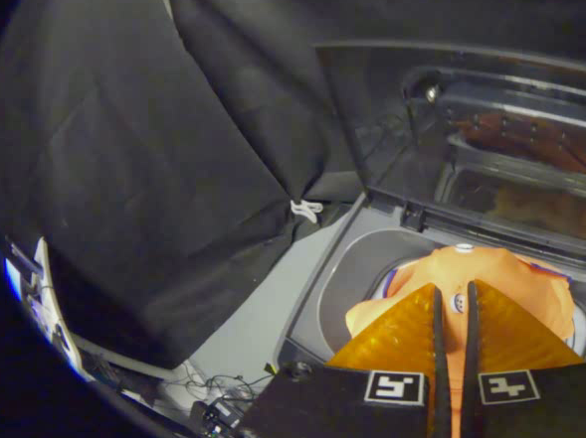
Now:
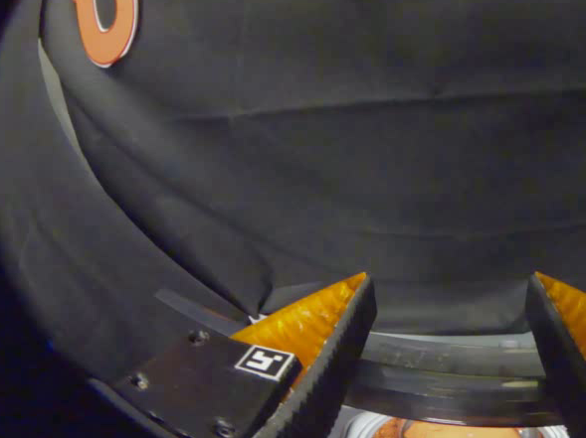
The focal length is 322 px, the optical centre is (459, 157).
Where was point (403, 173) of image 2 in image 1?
[490, 51]
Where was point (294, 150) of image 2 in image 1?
[401, 23]
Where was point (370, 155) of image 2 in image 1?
[467, 32]
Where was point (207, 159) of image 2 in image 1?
[309, 30]
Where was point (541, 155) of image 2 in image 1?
out of view
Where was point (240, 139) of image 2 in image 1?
[351, 11]
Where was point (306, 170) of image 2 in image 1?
[406, 41]
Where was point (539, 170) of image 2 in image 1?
out of view
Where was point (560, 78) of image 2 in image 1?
out of view
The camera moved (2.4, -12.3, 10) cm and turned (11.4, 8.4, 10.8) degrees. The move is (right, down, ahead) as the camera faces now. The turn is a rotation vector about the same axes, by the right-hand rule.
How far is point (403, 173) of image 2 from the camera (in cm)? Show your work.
Same point in image 1: (490, 51)
Lens distortion: too large to triangulate
Depth: about 43.5 cm
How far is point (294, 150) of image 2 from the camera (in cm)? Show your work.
Same point in image 1: (401, 23)
Lens distortion: too large to triangulate
Depth: about 41.7 cm
